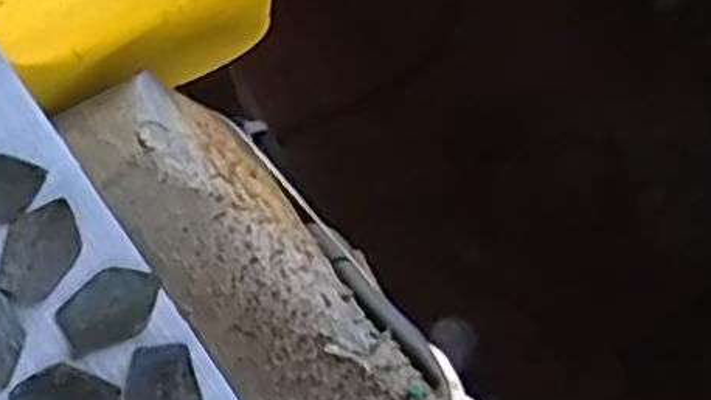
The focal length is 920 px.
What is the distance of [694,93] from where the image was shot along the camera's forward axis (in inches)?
62.33

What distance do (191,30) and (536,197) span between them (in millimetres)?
1247

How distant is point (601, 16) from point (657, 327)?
54.6cm

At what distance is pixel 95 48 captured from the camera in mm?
540

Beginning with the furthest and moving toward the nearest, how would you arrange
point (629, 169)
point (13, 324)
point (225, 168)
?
point (629, 169) → point (225, 168) → point (13, 324)

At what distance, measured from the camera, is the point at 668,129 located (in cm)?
162.2

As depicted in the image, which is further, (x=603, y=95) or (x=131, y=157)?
(x=603, y=95)

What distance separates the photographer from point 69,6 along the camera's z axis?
0.525 m

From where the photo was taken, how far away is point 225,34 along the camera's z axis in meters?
0.620

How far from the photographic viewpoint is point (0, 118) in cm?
50.2

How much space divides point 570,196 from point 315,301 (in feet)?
4.225

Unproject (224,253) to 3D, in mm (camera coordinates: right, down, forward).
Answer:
(-71, 28, 497)

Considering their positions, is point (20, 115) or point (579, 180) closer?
point (20, 115)

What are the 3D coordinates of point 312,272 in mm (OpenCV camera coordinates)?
(-24, 39, 513)

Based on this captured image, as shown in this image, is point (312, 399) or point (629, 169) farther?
point (629, 169)

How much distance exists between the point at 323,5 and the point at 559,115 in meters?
0.574

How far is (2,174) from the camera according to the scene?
491 mm

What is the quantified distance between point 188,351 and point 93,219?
8.8cm

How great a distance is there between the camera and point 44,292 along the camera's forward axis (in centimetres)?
48.0

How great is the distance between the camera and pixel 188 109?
0.555 m

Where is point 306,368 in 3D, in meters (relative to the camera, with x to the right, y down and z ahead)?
(-0.026, 0.086, 0.485)

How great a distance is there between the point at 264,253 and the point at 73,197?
0.356 ft

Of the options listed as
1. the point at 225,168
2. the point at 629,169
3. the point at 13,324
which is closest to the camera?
the point at 13,324
